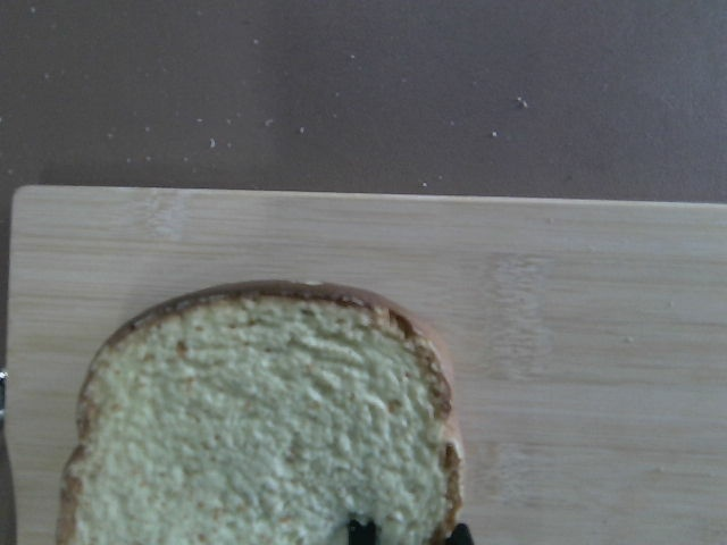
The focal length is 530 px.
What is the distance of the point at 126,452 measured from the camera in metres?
0.141

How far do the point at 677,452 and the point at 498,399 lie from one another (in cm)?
5.4

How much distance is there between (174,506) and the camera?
0.140 meters

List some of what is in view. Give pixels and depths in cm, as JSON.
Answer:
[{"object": "slice", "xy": [262, 432], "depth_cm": 13.9}]

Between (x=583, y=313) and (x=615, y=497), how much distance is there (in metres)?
0.055

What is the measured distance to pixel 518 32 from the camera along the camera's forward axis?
175 millimetres

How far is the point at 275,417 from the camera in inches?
5.48

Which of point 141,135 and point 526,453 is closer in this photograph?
point 526,453

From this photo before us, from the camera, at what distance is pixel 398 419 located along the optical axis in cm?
13.7

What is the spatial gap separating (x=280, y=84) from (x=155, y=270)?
75 millimetres

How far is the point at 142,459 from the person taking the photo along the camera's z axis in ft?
0.461

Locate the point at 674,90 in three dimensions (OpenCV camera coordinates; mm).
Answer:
(102, -59, 172)

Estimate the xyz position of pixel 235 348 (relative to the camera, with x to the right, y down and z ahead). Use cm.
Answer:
(-3.5, 2.1, 14.0)

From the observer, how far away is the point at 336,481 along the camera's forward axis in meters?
0.138

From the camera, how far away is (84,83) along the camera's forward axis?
185mm

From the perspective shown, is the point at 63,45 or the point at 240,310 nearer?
the point at 240,310

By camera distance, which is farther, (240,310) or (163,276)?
(163,276)

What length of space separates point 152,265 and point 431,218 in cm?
8.8
